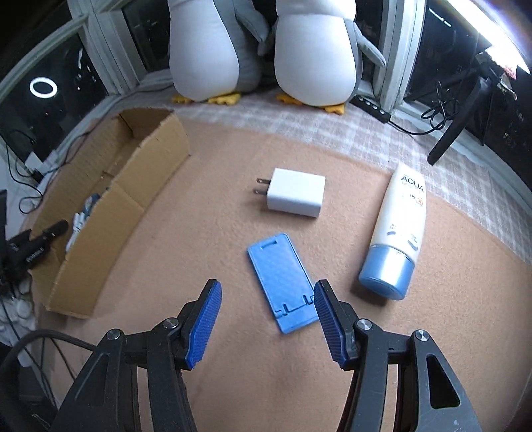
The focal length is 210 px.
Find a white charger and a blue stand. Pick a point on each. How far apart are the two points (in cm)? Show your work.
White charger: at (296, 192), depth ~ 16.9 cm
Blue stand: at (283, 282), depth ~ 15.6 cm
Difference in the image plane ~ 7.4 cm
Depth difference = 16.9 - 15.6 = 1.3 cm
Distance = sqrt(difference in the image plane**2 + depth difference**2) = sqrt(7.4**2 + 1.3**2) = 7.5 cm
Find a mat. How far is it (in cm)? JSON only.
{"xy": [199, 233], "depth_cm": 18.7}
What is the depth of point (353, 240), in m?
0.169
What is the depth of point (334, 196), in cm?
19.0
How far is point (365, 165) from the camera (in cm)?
20.3
